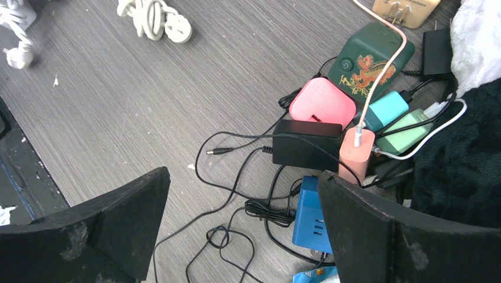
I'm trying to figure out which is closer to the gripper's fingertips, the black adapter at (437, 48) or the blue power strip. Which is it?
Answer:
the blue power strip
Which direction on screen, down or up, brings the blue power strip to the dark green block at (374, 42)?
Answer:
up
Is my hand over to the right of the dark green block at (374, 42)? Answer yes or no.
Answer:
no
